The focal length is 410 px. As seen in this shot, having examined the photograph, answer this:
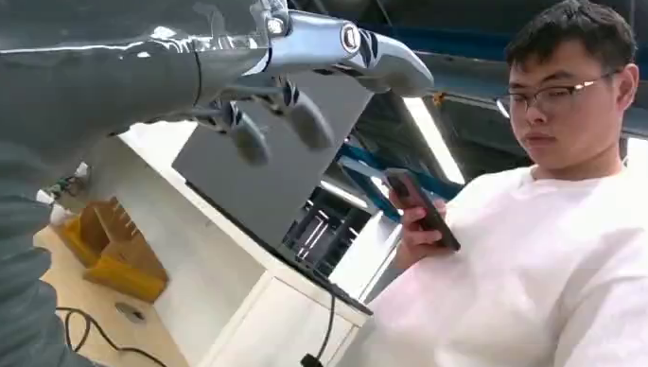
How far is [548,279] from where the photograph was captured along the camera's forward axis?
1.760ft

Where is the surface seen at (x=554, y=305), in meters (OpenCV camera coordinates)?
(0.294, 0.155, 0.524)

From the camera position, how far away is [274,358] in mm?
507

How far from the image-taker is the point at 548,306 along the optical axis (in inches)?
20.75

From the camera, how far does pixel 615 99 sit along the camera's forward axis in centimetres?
56.3

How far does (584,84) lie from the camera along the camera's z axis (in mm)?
549

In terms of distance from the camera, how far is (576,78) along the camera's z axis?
548 mm

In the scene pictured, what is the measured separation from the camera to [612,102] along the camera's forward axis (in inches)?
22.13

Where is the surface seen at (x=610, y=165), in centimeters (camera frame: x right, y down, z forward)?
(42.0, -2.7, 60.0)

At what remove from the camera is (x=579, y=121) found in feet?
1.858

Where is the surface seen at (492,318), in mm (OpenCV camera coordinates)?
(225, 181, 551)

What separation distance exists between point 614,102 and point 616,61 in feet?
0.184

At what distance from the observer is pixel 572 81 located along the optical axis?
550 mm
